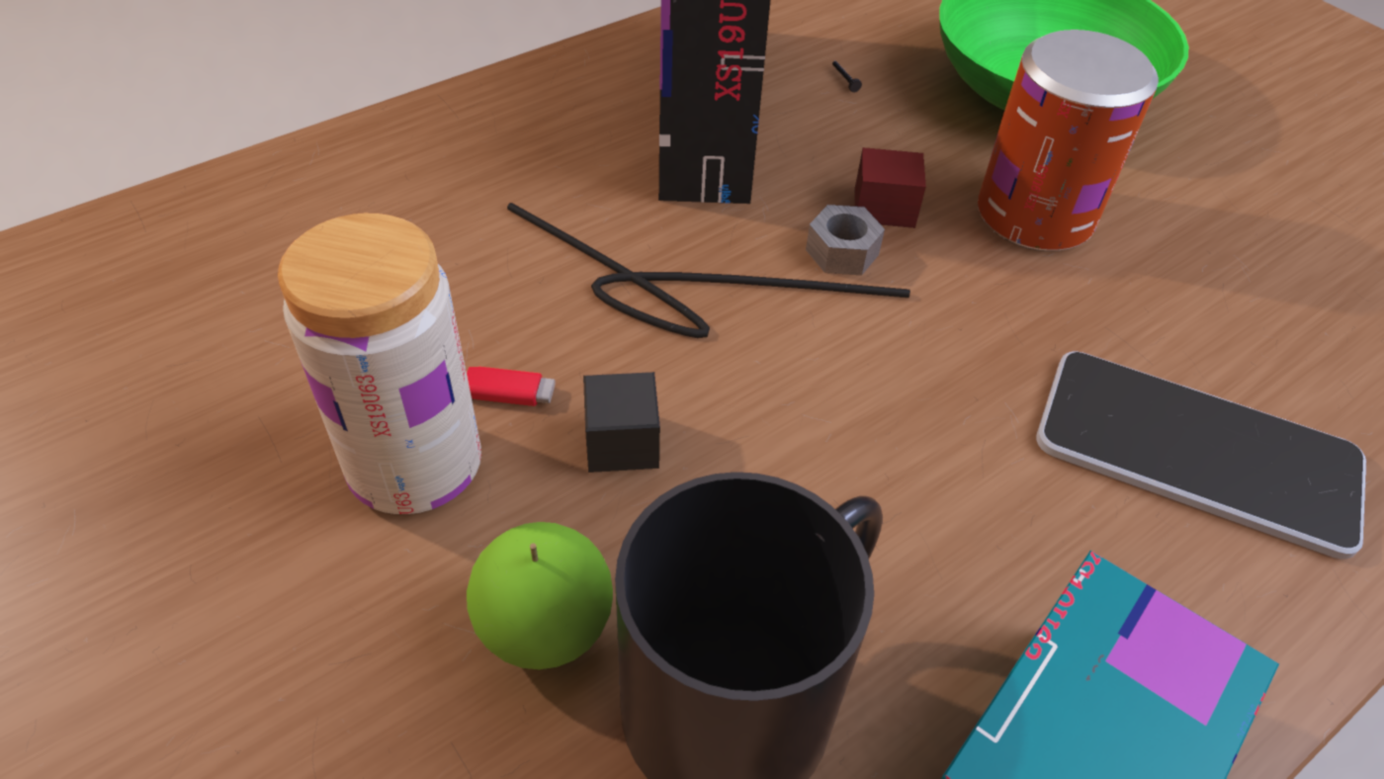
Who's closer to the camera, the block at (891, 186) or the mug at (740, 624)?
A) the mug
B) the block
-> A
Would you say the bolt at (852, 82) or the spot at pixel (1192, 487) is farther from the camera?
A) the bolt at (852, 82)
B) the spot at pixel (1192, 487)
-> A
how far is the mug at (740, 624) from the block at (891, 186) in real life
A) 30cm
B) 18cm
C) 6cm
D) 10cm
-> A
